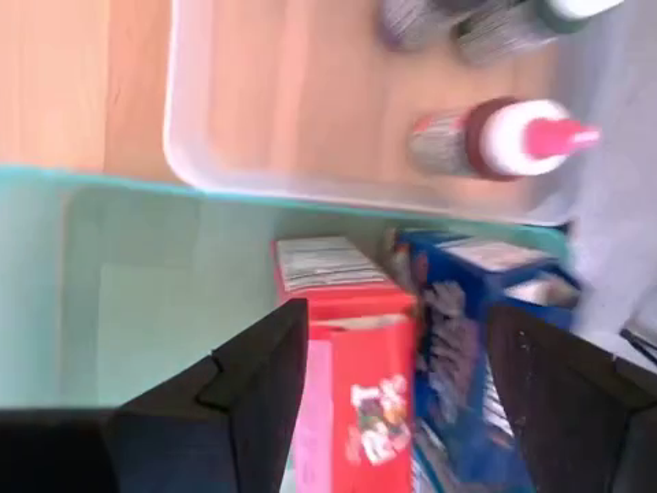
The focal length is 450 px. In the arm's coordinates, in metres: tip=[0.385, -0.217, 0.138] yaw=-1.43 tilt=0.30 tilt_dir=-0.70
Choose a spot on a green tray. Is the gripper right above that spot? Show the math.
Green tray: pixel (86, 286)
Where the gripper would land: (364, 280)
Error right in the picture ≈ -0.123 m
Error up in the picture ≈ -0.024 m
Picture right, in the arm's axes = (cos(yaw), sin(yaw)) = (cos(-1.43), sin(-1.43)) = (0.140, -0.990)
Picture up, in the arm's axes = (-sin(yaw), cos(yaw)) = (0.990, 0.140)
Move = error right × picture right + error up × picture up = -0.123 × (0.140, -0.990) + (-0.024) × (0.990, 0.140) = (-0.041, 0.118) m
Goal = tip + move = (0.385, -0.217) + (-0.041, 0.118) = (0.344, -0.099) m
Distance to move = √((-0.041)² + 0.118²) = 0.125 m
Lined up (within 0.02 m)? 0.125 ≥ 0.02, so no
